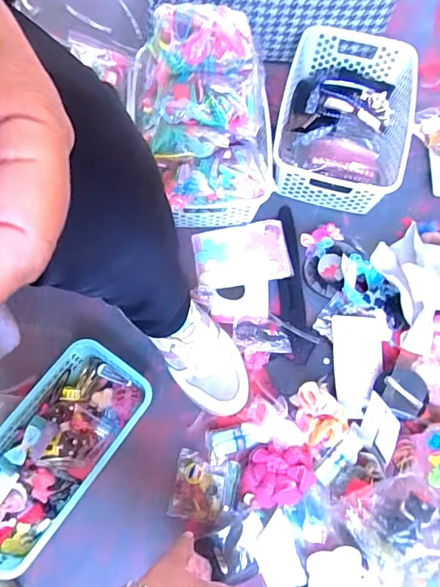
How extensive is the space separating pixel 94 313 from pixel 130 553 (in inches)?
12.54

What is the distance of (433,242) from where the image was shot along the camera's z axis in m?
0.675

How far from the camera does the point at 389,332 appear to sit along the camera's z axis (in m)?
0.633

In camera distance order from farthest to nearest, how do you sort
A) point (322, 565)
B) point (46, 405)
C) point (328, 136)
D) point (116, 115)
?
1. point (328, 136)
2. point (46, 405)
3. point (322, 565)
4. point (116, 115)

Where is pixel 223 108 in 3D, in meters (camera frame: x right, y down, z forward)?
(0.004, -0.242, 0.578)

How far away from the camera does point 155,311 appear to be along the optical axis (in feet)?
1.549

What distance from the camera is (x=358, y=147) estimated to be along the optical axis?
695 mm

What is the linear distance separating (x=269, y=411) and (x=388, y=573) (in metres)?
0.223

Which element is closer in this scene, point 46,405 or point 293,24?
point 46,405

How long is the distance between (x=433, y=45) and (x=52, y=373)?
93.1 centimetres

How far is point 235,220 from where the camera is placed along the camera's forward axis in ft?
2.226

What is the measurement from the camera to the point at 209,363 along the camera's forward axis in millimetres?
570

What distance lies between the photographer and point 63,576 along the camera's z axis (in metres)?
0.535

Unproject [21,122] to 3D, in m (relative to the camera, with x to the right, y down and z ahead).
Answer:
(-0.049, -0.042, 0.110)

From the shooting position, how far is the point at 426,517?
1.578 ft

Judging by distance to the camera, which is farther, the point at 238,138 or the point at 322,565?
the point at 238,138

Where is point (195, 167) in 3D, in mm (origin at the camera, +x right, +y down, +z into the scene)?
(-33, -165, 583)

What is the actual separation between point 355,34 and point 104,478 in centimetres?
78.3

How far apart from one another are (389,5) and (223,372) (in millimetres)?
618

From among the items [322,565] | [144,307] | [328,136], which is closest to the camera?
[144,307]

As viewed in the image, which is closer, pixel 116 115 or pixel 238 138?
pixel 116 115

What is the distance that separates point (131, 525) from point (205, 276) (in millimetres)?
350

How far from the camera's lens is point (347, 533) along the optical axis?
516 millimetres
